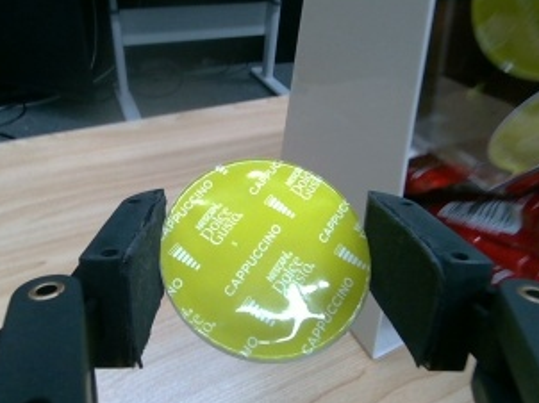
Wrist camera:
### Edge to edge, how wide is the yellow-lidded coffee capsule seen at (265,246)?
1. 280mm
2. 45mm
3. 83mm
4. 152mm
2. 45mm

